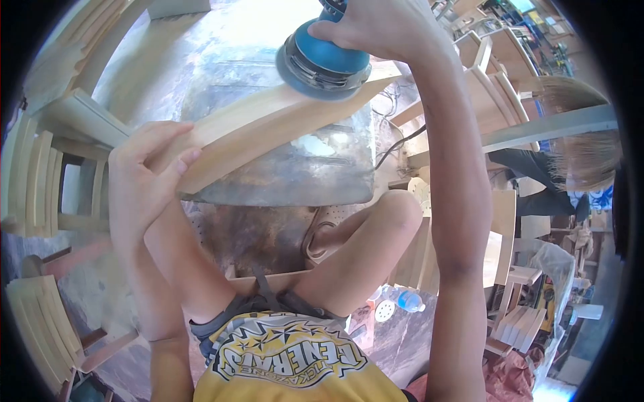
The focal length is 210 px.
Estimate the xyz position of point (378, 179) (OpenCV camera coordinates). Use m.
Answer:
(0.288, -0.141, 0.882)

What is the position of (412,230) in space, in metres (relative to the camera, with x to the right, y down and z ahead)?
(0.183, 0.035, 0.352)

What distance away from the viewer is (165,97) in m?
0.59

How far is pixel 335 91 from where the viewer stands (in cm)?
22.3

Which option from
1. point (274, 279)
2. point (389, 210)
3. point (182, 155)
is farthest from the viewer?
point (274, 279)

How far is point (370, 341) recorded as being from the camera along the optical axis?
2.766 ft

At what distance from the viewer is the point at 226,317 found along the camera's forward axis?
0.38 metres

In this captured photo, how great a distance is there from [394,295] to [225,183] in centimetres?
83.3

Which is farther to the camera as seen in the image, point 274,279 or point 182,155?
point 274,279

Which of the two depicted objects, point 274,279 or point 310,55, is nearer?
point 310,55

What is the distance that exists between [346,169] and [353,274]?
22.7cm

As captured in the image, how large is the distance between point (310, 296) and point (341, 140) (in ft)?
1.20

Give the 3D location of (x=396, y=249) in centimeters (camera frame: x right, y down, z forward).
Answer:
(15.4, 7.1, 35.7)

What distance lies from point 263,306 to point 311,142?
0.38m

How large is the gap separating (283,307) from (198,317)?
0.651 feet

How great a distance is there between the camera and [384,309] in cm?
87.4

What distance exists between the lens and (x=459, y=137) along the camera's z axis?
123 millimetres

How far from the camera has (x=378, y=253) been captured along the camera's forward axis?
0.36 m

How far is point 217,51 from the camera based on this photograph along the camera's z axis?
0.36 m

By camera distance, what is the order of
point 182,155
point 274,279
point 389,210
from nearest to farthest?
point 182,155 < point 389,210 < point 274,279

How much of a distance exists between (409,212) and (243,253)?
58.9 centimetres

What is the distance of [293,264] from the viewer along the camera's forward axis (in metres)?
0.76
